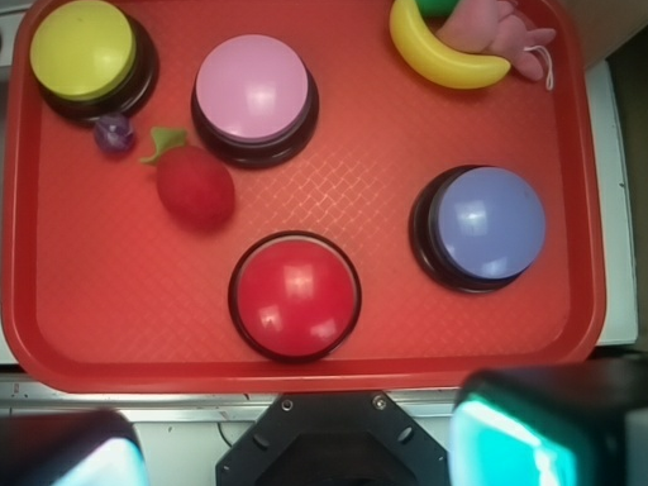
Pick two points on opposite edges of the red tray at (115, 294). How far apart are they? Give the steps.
Real span ≈ 41.1 cm
Edges: (5, 183), (595, 183)
Apparent span = 595 - 5 = 590 px
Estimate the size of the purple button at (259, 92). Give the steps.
Real span ≈ 7.1 cm
Edges: (206, 57), (297, 117)
Apparent span = sqrt((297 - 206)^2 + (117 - 57)^2) = 109 px
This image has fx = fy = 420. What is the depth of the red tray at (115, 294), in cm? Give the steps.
Depth = focal length * real span / apparent span = 420 * 41.1 / 590 = 29.3 cm
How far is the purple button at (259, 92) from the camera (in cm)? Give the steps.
Depth = focal length * real span / apparent span = 420 * 7.1 / 109 = 27.4 cm
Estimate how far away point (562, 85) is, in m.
0.297
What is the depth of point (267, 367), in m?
0.280
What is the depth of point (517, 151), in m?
0.300
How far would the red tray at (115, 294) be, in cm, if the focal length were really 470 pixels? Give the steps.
Depth = focal length * real span / apparent span = 470 * 41.1 / 590 = 32.7 cm
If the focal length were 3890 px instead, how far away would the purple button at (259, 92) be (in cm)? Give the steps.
Depth = focal length * real span / apparent span = 3890 * 7.1 / 109 = 253.4 cm
